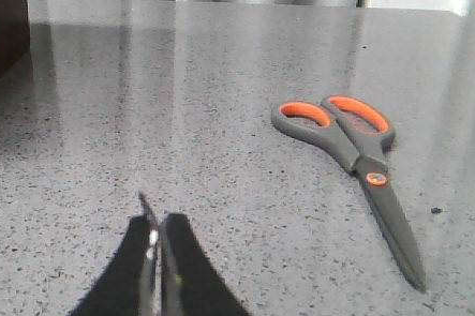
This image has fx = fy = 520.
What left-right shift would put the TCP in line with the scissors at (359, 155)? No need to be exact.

Right: 0.12 m

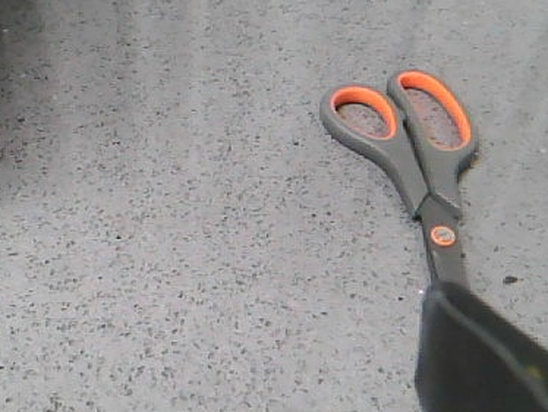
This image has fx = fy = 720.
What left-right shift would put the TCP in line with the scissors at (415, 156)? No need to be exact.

Right: 0.11 m

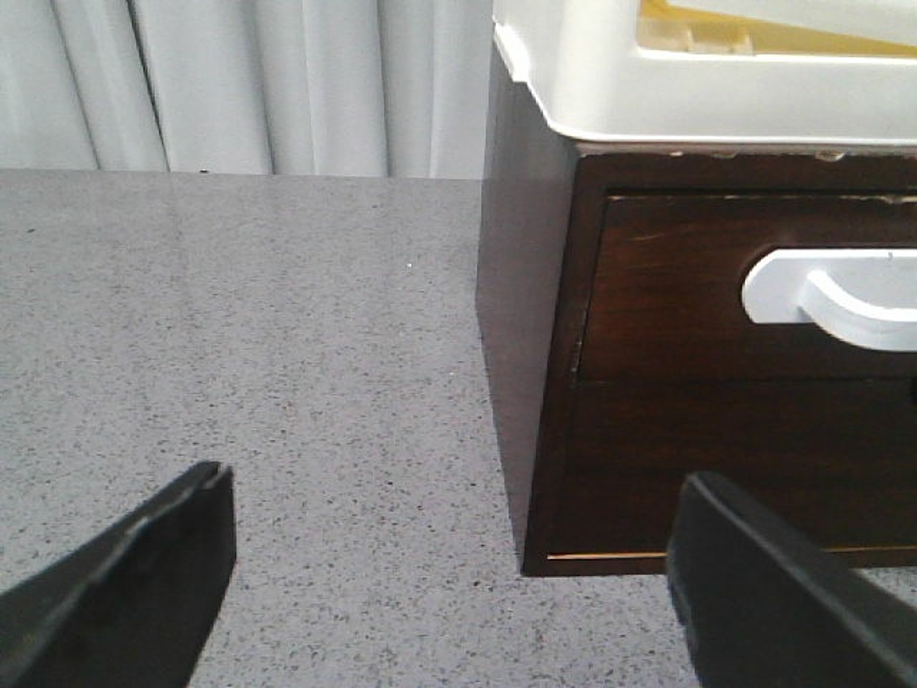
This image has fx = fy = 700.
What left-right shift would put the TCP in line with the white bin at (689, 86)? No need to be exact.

Right: 0.08 m

